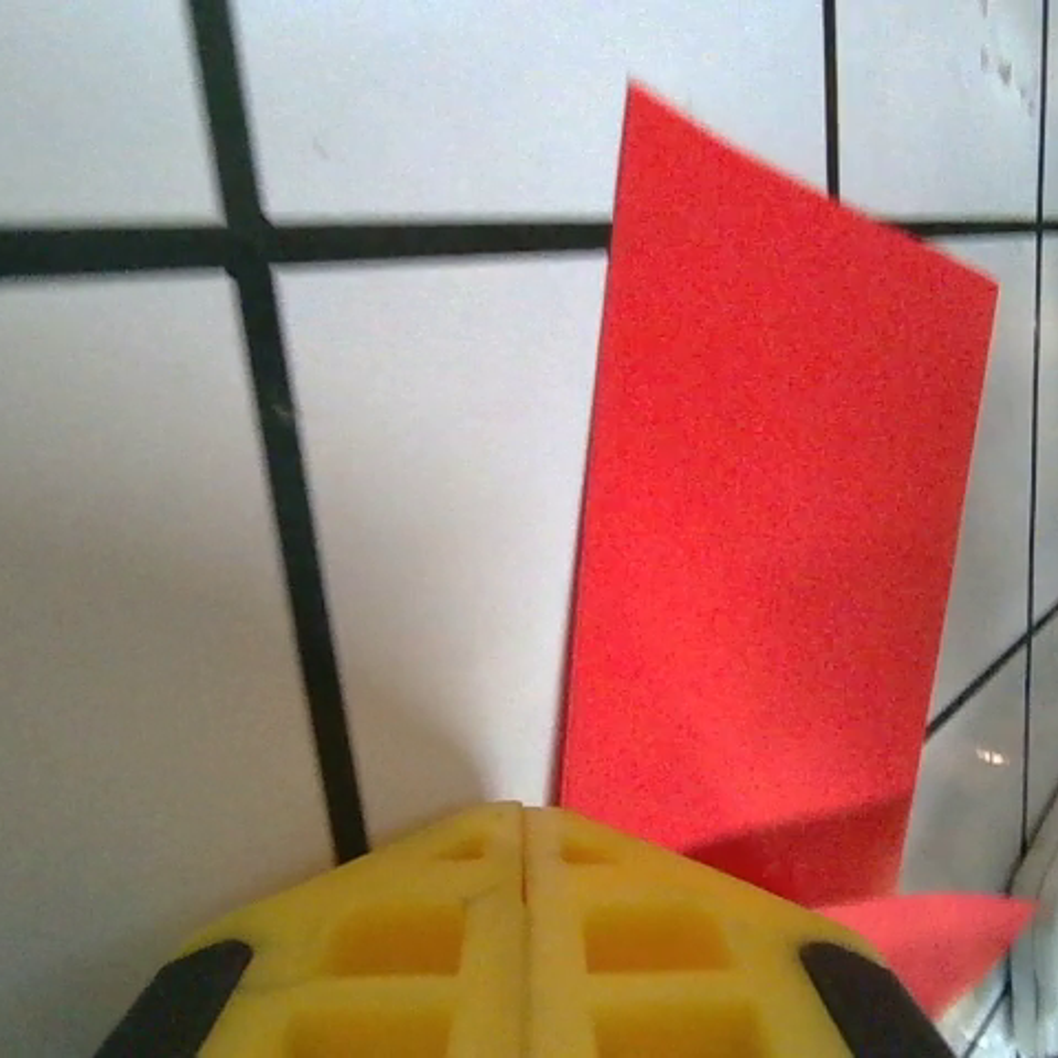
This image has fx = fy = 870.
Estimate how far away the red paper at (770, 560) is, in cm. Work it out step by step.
Real span ≈ 10.1 cm
Endpoints: (736, 861), (812, 193)
Span in pixels = sqrt((812 - 736)^2 + (861 - 193)^2) = 672 px
Depth = focal length * real span / span in pixels = 870 * 10.1 / 672 = 13.1 cm
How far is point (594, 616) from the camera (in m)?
0.10
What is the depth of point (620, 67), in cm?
9.8
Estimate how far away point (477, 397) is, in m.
0.09
